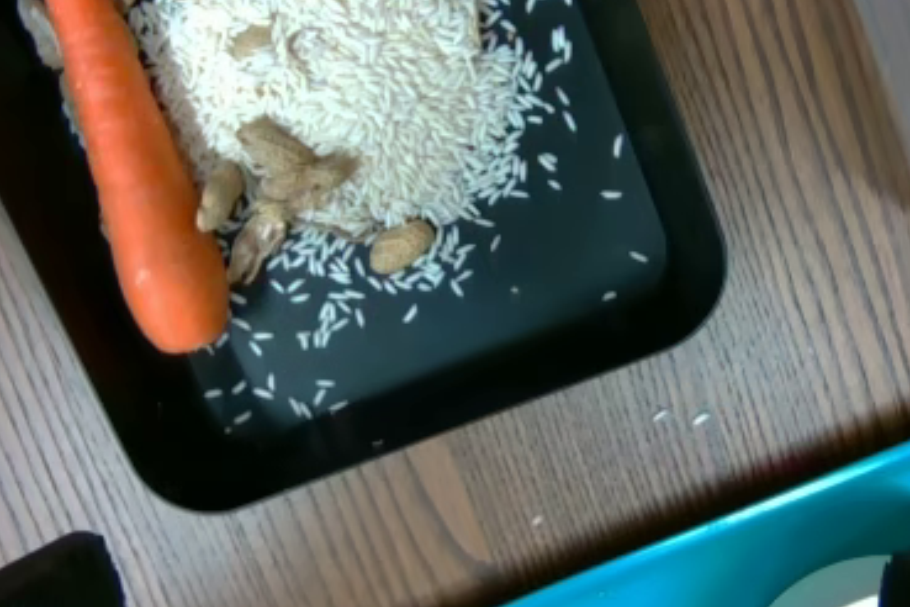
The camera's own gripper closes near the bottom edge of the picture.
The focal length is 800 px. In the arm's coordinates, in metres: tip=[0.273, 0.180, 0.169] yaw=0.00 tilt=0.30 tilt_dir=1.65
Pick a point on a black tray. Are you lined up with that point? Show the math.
Black tray: at (511, 341)
Spot straight below the gripper: (510, 318)
Gap right in the picture: about 0.001 m
Gap up in the picture: about -0.008 m
Picture right, in the arm's axes = (cos(yaw), sin(yaw)) = (cos(0.00), sin(0.00)) = (1.000, 0.000)
Picture up, in the arm's axes = (-sin(yaw), cos(yaw)) = (0.000, 1.000)
Move = gap right * picture right + gap up * picture up = 0.001 * (1.000, 0.000) + (-0.008) * (0.000, 1.000) = (0.001, -0.008) m
Target = tip + move = (0.273, 0.180) + (0.001, -0.008) = (0.274, 0.172) m
Distance to move = sqrt(0.001^2 + (-0.008)^2) = 0.008 m
Lined up (within 0.02 m)? 0.008 < 0.02, so yes
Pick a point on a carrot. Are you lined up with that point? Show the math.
Carrot: at (166, 255)
Spot straight below the gripper: (510, 318)
Gap right in the picture: about -0.103 m
Gap up in the picture: about 0.023 m
Picture right, in the arm's axes = (cos(yaw), sin(yaw)) = (cos(0.00), sin(0.00)) = (1.000, 0.000)
Picture up, in the arm's axes = (-sin(yaw), cos(yaw)) = (0.000, 1.000)
Move = gap right * picture right + gap up * picture up = -0.103 * (1.000, 0.000) + 0.023 * (0.000, 1.000) = (-0.103, 0.023) m
Target = tip + move = (0.273, 0.180) + (-0.103, 0.023) = (0.170, 0.203) m
Distance to move = sqrt((-0.103)^2 + 0.023^2) = 0.106 m
Lined up (within 0.02 m)? 0.106 >= 0.02, so no
